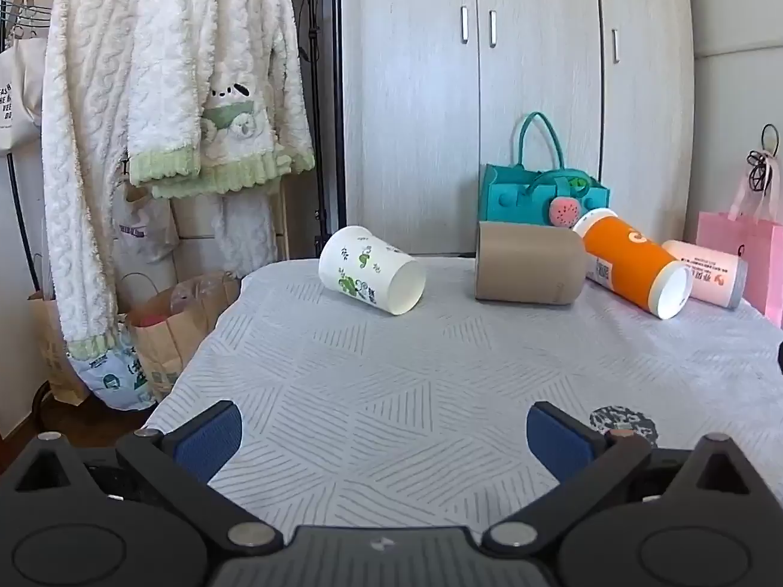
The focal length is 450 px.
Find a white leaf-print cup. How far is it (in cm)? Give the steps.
Position in the image: (371, 270)
Edge pixels: (323, 249), (424, 290)
Size in pixels = √((424 − 323)² + (290 − 249)²) = 109 px
Physical size ≈ 10.2 cm
Depth = focal length × physical size / size in pixels = 450 × 10.2 / 109 = 42.1 cm
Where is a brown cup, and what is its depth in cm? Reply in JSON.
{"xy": [529, 270], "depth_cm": 39.2}
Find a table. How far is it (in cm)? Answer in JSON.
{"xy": [433, 410], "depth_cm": 27.4}
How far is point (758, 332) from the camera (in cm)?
34.9
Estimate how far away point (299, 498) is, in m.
0.205
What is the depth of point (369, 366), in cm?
32.4
